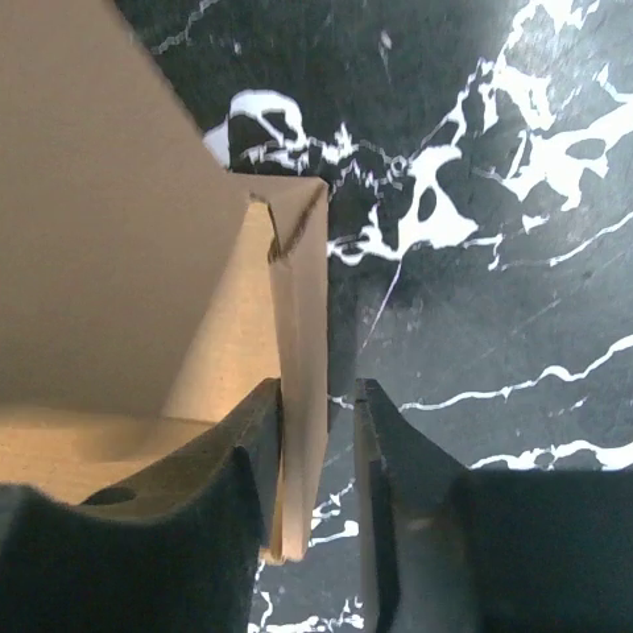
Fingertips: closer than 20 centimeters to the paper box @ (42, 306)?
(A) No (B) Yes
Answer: B
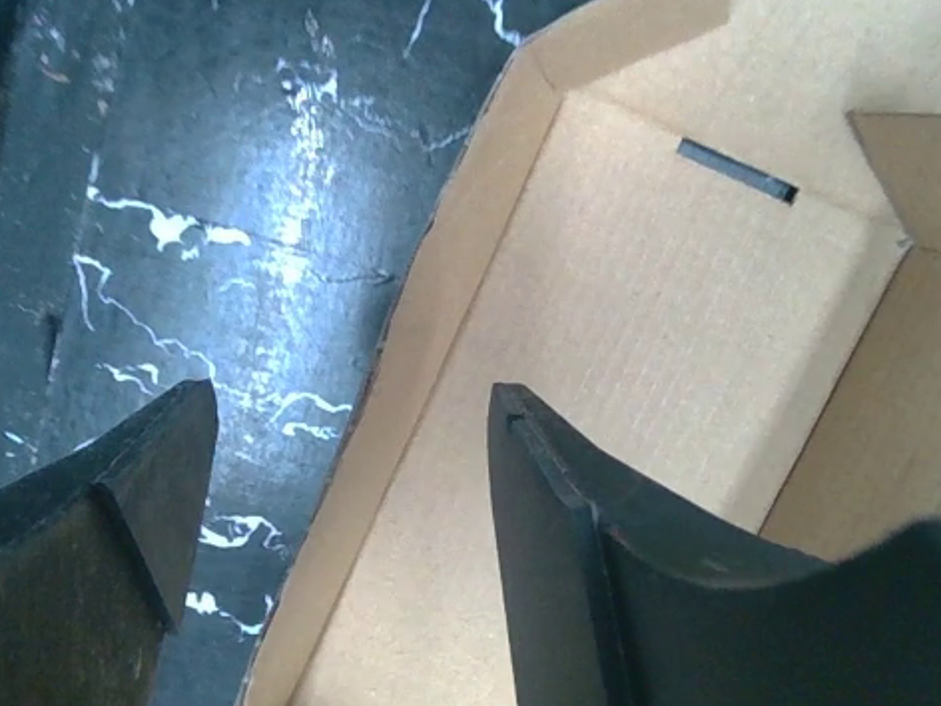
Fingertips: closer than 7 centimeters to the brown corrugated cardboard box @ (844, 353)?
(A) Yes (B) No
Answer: B
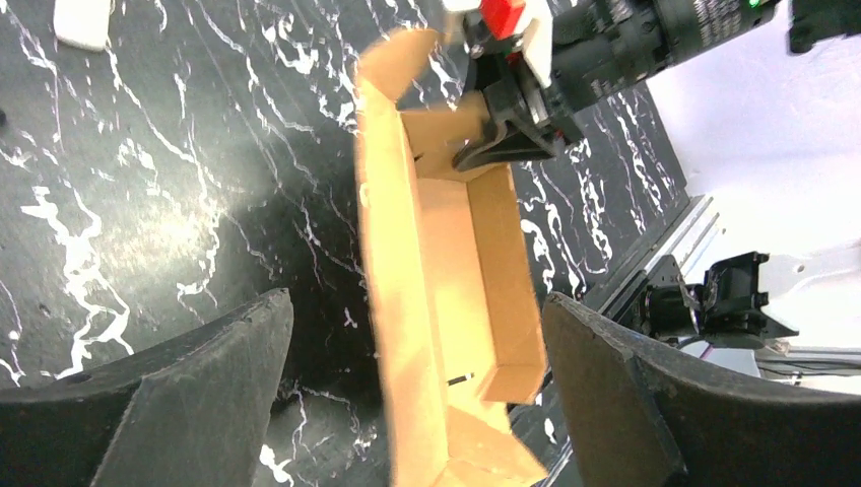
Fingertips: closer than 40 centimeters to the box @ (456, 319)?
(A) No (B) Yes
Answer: B
